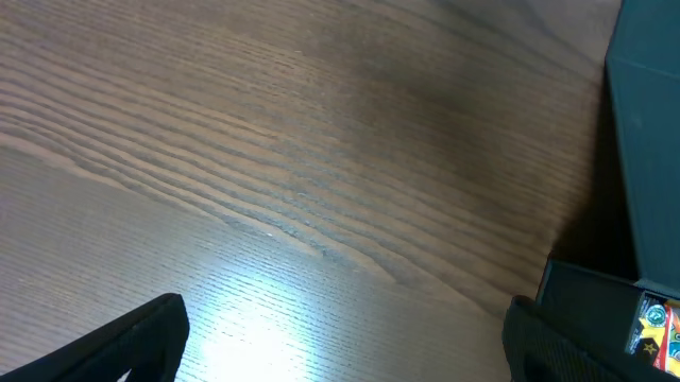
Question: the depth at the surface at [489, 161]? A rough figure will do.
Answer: Around 268 mm.

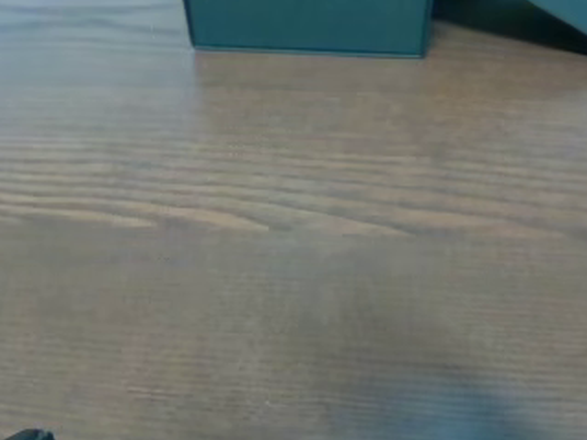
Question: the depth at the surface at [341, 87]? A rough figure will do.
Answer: Around 428 mm.

